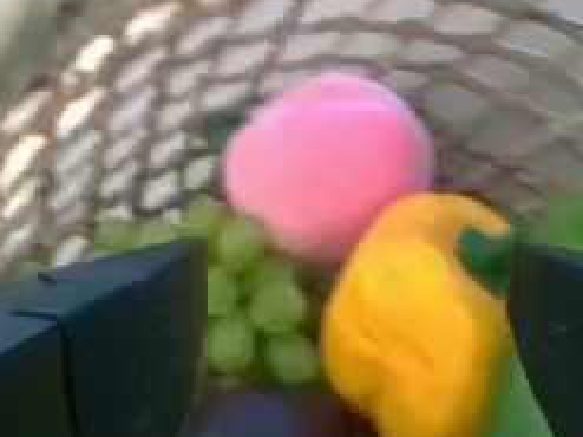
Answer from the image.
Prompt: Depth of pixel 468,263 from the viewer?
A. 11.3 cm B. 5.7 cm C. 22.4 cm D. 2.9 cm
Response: C

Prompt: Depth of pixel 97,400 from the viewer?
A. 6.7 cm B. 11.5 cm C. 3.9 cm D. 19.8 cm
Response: A

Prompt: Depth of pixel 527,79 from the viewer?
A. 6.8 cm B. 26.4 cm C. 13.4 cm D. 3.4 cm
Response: B

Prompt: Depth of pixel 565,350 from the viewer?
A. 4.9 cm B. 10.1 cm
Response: B

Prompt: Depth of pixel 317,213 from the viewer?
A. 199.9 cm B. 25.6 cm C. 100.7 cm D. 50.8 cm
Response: B

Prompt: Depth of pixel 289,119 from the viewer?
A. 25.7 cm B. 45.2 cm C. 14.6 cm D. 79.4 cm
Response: A

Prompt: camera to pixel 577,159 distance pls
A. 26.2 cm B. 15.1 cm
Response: A

